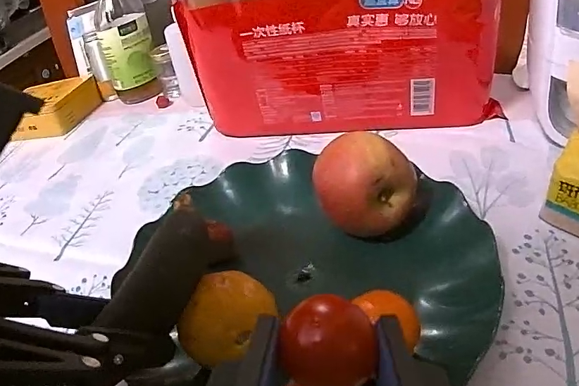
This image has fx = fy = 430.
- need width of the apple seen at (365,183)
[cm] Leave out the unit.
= 7.0
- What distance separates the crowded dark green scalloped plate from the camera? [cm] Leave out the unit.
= 26.7
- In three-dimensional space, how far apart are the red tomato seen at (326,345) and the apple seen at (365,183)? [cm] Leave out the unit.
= 16.2
